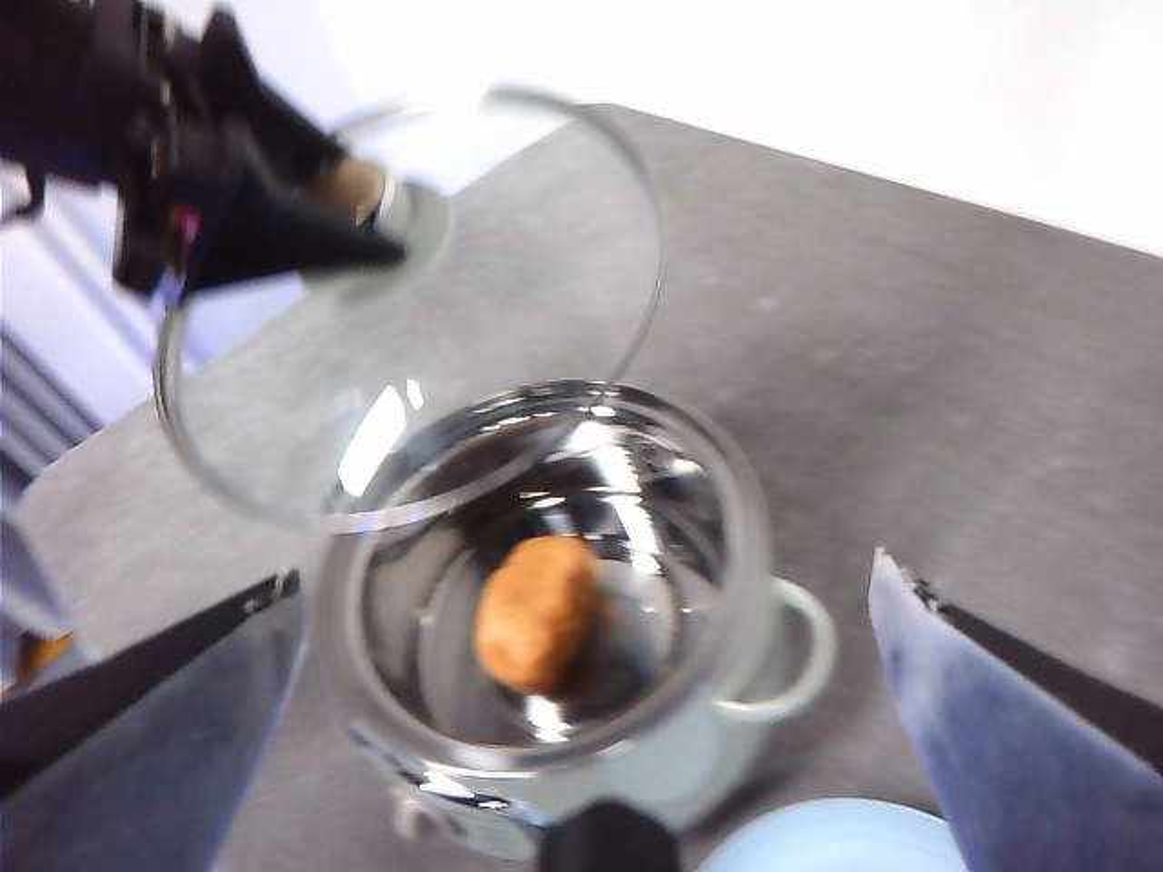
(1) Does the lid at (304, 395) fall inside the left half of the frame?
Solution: Yes.
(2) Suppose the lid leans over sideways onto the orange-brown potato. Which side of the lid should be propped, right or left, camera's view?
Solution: Right.
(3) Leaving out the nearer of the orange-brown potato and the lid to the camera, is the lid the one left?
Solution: Yes.
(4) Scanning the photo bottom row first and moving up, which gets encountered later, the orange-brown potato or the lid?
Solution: The lid.
